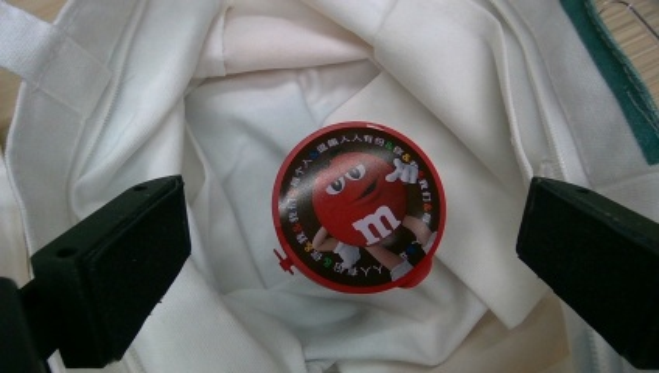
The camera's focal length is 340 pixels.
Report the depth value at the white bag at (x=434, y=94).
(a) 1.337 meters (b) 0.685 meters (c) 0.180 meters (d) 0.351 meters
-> (c) 0.180 meters
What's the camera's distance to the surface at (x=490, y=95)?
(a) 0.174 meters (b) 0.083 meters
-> (a) 0.174 meters
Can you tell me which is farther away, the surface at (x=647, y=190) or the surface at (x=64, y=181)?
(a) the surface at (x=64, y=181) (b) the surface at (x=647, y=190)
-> (a) the surface at (x=64, y=181)
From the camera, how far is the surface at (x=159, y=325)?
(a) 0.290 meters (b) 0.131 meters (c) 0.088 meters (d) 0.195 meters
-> (b) 0.131 meters
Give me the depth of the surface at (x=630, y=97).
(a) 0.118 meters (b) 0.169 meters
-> (a) 0.118 meters
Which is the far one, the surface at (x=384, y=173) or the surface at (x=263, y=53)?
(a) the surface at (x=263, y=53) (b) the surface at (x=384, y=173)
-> (a) the surface at (x=263, y=53)
